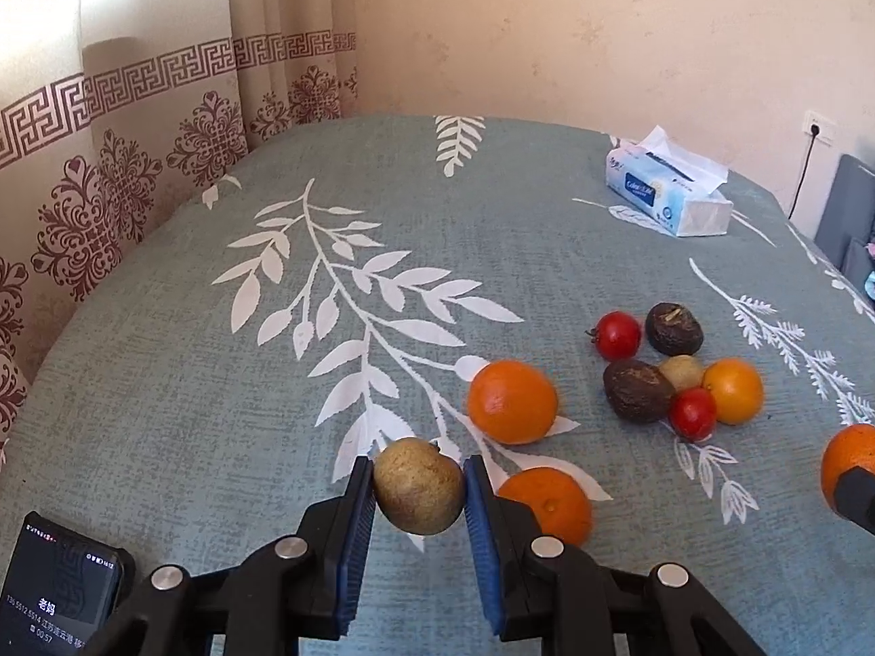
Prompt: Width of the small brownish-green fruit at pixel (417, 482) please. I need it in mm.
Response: About 24 mm.

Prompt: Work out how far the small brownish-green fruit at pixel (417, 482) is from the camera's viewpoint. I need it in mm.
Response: About 106 mm.

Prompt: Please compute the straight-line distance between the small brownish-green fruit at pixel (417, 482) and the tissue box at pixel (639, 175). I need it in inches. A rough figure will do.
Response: About 16 in.

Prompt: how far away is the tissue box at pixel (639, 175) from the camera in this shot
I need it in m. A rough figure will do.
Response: About 0.35 m.

